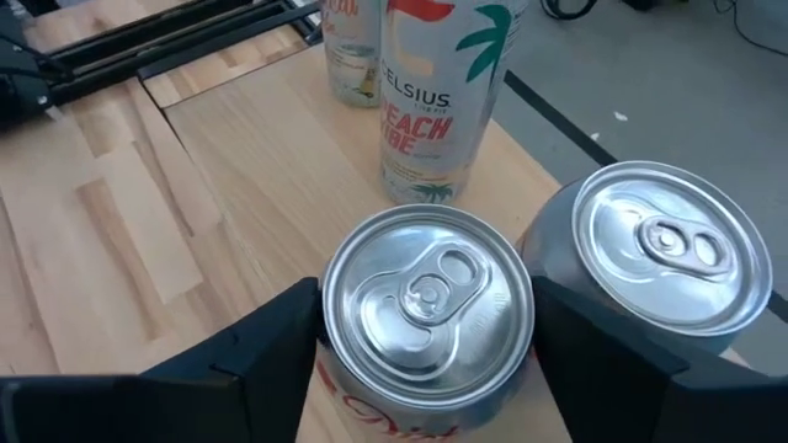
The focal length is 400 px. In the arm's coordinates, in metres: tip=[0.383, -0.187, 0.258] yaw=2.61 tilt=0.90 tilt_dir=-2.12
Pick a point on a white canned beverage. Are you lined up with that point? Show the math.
White canned beverage: pixel (447, 41)
Going straight down, the gripper lands at: (430, 292)
Offset right in the image ≈ 0.010 m
Offset up in the image ≈ 0.090 m
Image right, in the arm's axes = (cos(yaw), sin(yaw)) = (cos(2.61), sin(2.61)) = (-0.862, 0.507)
Image up, in the arm's axes = (-sin(yaw), cos(yaw)) = (-0.507, -0.862)
Move = offset right · image right + offset up · image up = 0.010 · (-0.862, 0.507) + 0.090 · (-0.507, -0.862) = (-0.054, -0.073) m
Target = tip + move = (0.383, -0.187) + (-0.054, -0.073) = (0.329, -0.260) m
Distance to move = √((-0.054)² + (-0.073)²) = 0.091 m
Lined up (within 0.02 m)? 0.091 ≥ 0.02, so no
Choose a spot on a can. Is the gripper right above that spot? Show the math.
Can: pixel (425, 342)
Going straight down, the gripper lands at: (430, 292)
Offset right in the image ≈ -0.003 m
Offset up in the image ≈ -0.015 m
Image right, in the arm's axes = (cos(yaw), sin(yaw)) = (cos(2.61), sin(2.61)) = (-0.862, 0.507)
Image up, in the arm's axes = (-sin(yaw), cos(yaw)) = (-0.507, -0.862)
Move = offset right · image right + offset up · image up = -0.003 · (-0.862, 0.507) + (-0.015) · (-0.507, -0.862) = (0.010, 0.011) m
Target = tip + move = (0.383, -0.187) + (0.010, 0.011) = (0.393, -0.176) m
Distance to move = √(0.010² + 0.011²) = 0.015 m
Lined up (within 0.02 m)? 0.015 < 0.02, so yes
